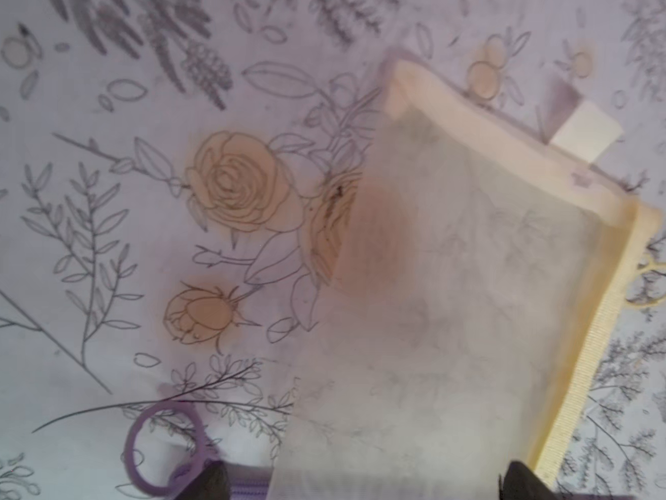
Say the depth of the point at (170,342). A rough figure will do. That's 4 inches.
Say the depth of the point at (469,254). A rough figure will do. That's 5 inches.
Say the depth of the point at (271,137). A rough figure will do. That's 4 inches.
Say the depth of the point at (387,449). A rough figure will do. That's 5 inches.
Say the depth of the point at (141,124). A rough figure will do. That's 4 inches.
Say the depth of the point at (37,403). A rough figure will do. That's 4 inches.
